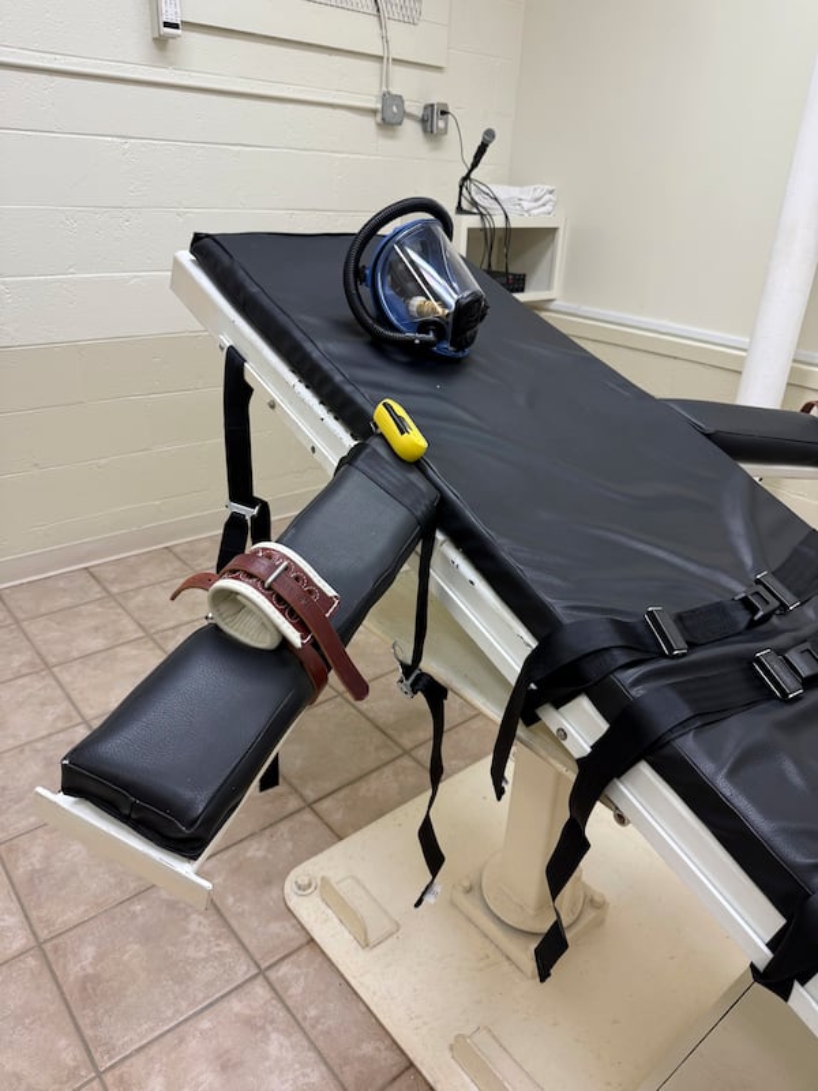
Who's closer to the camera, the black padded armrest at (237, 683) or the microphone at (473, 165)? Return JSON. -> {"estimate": "black padded armrest"}
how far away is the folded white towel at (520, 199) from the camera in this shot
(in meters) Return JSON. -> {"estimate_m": 2.833}
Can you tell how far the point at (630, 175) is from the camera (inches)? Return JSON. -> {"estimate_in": 106.7}
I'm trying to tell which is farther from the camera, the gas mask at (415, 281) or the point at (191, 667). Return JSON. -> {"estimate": "gas mask at (415, 281)"}
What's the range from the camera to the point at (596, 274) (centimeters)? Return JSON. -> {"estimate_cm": 286.7}
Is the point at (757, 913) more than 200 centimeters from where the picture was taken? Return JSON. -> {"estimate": false}
